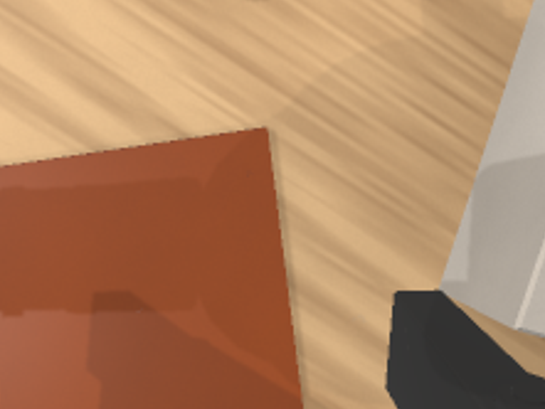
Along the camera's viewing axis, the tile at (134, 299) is 18.4 cm out.
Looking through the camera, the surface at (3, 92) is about 18.0 cm away.
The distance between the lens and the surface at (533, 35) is 19.4 cm.
